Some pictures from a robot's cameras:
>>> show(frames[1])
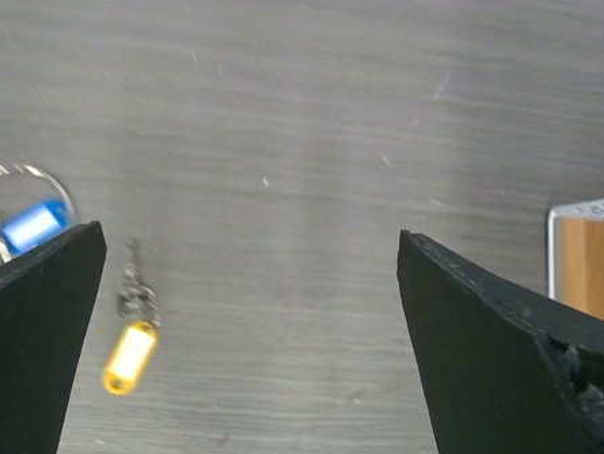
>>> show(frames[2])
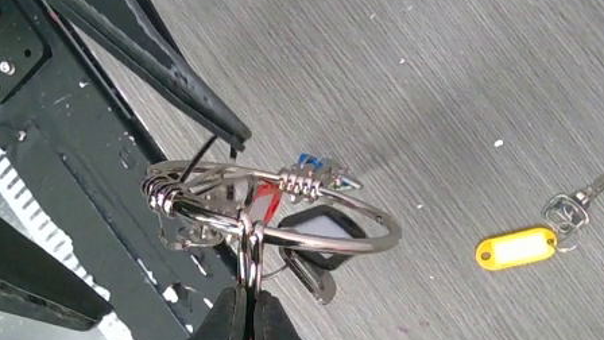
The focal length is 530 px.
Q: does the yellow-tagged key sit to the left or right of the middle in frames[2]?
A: right
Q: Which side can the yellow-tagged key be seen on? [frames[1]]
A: left
